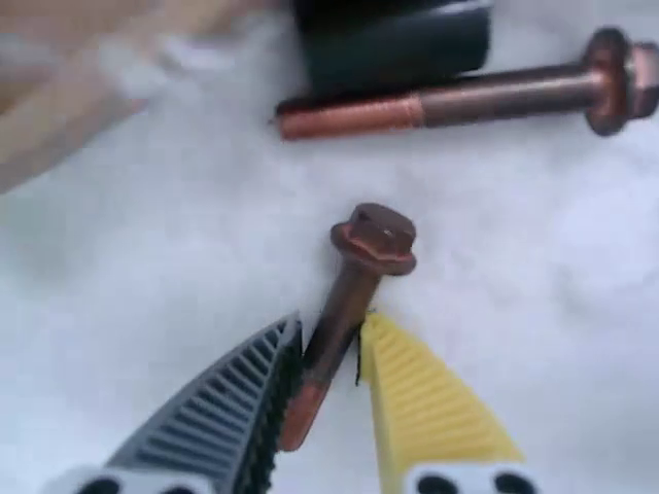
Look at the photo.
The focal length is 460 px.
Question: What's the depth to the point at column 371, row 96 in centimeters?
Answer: 10.5

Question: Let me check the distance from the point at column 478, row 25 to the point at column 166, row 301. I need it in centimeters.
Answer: 10.3

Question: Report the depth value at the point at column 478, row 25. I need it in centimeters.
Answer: 9.4

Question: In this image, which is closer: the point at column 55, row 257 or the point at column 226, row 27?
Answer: point at column 226, row 27

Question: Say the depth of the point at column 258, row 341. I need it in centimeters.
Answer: 11.4

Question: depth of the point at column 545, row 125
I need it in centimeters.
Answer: 11.0

